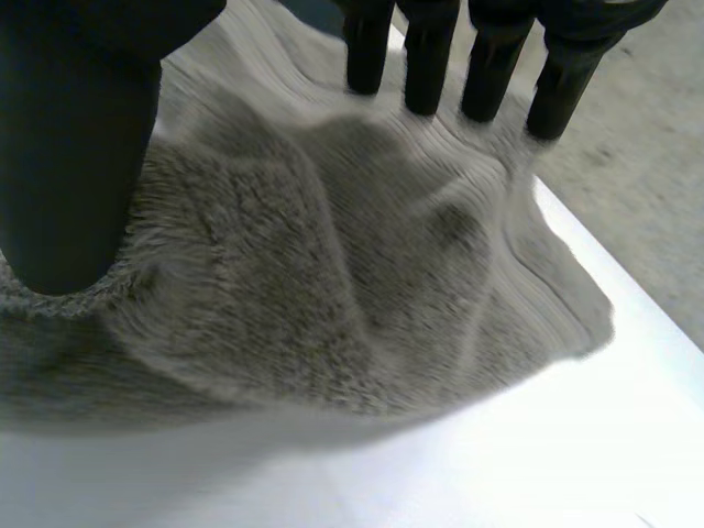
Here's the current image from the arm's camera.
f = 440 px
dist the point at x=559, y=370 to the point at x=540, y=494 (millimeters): 95
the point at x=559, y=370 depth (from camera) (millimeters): 278
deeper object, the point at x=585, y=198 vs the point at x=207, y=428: point at x=585, y=198
